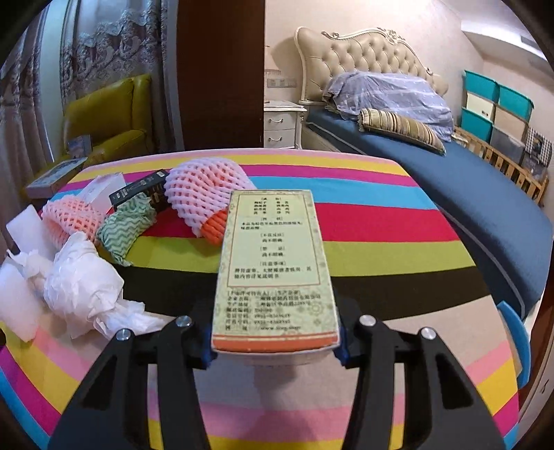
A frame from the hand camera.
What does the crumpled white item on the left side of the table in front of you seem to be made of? Thin plastic, like a bag
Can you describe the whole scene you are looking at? I'm looking over a table with a colourful striped surface, where an item with a label of printed Chinese text sits between my dark fingers. To the left is a cluster of things, including a crumpled white bag and pieces of foam netting in pink and green. Behind the table are a bed with a tufted headboard, a white nightstand, an armchair and some curtains.
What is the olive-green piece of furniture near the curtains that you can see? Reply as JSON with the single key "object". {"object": "armchair"}
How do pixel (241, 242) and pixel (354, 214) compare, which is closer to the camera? pixel (241, 242)
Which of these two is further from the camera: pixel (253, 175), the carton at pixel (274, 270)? pixel (253, 175)
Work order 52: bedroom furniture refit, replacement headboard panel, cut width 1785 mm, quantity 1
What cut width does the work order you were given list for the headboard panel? 1785 mm
